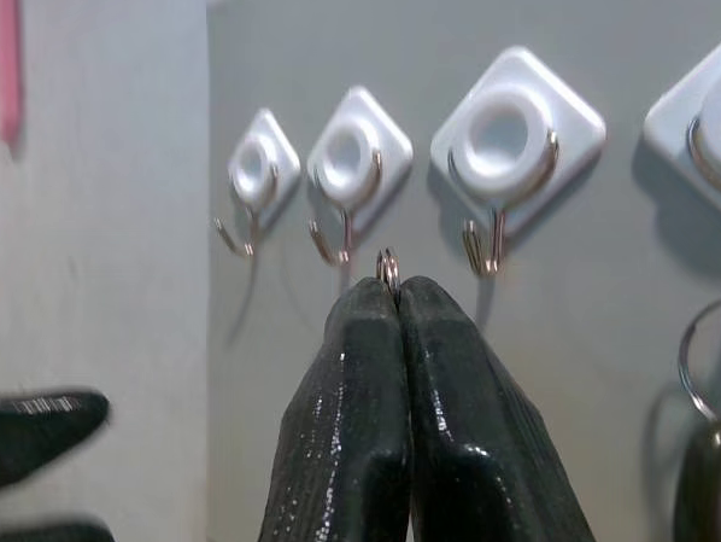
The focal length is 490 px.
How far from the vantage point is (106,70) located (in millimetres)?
345

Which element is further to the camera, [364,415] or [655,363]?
[655,363]

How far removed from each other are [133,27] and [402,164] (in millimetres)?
250

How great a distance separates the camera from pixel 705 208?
104mm

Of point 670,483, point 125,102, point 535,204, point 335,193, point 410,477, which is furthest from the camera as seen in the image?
point 125,102

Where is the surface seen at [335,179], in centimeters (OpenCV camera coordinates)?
(-0.9, -3.4, 18.2)

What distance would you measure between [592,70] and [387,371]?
0.096 metres

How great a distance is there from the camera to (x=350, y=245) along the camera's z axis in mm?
181

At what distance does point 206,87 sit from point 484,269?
0.618ft

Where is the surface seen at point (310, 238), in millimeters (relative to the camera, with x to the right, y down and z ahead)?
(-20, -13, 197)

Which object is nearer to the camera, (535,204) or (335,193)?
(535,204)

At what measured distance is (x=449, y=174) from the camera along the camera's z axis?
0.149 m

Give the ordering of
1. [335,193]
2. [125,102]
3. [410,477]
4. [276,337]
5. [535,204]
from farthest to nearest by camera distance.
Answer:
[125,102] → [276,337] → [335,193] → [535,204] → [410,477]

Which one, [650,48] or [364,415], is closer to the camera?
[364,415]

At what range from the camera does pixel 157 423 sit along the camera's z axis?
0.316 meters

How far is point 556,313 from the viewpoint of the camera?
5.00 inches

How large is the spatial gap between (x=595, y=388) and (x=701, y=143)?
0.199ft

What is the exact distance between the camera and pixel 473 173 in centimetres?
14.0

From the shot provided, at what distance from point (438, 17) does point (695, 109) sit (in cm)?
8.0

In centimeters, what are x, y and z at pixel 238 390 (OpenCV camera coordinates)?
(-6.0, 5.9, 24.1)

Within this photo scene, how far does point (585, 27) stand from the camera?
4.67 inches

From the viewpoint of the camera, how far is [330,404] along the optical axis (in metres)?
0.061
